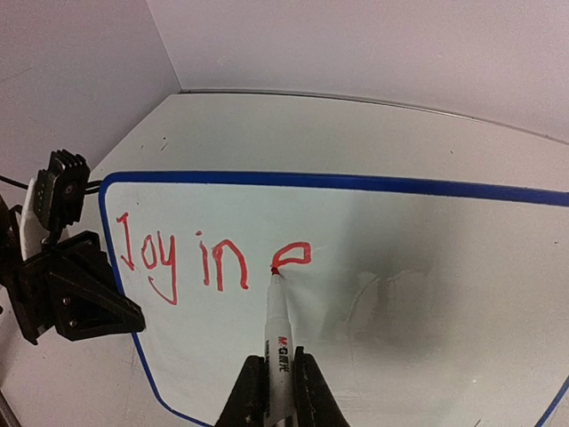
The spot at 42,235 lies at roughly 18 centimeters from the camera.
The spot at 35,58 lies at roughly 39 centimeters from the camera.
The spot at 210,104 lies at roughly 62 centimeters from the camera.
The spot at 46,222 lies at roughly 17 centimeters from the camera.
